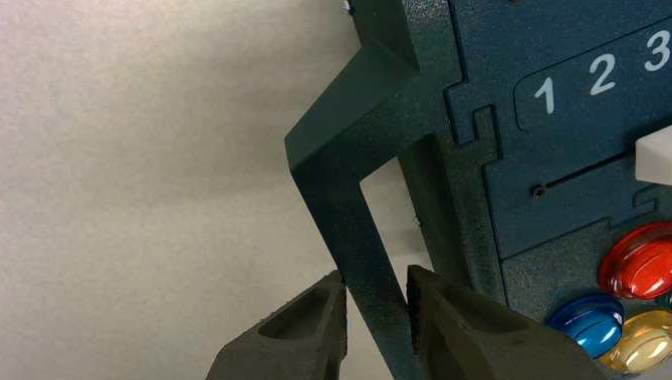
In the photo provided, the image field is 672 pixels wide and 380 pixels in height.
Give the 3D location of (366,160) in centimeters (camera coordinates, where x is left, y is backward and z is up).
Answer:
(-0.8, -11.1, 0.7)

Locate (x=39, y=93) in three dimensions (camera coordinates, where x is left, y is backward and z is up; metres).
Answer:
(0.115, -0.173, 0.037)

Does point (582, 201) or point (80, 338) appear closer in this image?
point (582, 201)

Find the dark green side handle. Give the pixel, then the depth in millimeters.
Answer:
[344, 198], 115 millimeters

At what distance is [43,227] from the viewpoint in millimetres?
200

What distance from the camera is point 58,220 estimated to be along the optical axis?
199mm

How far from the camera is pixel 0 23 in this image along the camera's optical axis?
15.9cm

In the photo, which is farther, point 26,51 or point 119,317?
point 119,317

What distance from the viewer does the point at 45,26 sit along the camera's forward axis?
0.162 metres

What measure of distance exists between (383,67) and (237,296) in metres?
0.168

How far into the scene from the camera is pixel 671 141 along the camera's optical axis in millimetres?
113

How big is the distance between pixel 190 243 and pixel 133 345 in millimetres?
80

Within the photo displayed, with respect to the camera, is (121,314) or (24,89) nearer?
(24,89)

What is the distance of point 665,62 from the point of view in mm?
111

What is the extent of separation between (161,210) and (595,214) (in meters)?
0.179

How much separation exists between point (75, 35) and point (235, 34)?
5.8cm

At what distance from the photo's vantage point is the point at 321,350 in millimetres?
82

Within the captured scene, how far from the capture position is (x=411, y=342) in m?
0.138

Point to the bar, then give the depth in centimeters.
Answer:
[376,290], 13.4 centimeters
